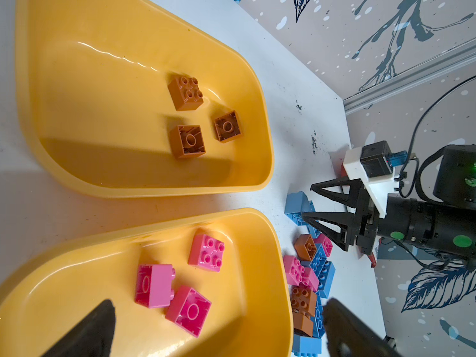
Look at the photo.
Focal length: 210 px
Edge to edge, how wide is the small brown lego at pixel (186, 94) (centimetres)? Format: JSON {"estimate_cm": 3.6}
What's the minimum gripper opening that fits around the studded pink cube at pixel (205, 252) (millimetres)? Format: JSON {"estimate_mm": 37}
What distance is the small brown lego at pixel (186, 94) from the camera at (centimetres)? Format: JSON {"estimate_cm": 25.2}
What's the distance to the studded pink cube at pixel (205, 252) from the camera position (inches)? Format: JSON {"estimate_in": 9.1}
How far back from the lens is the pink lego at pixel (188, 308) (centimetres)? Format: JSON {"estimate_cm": 20.4}
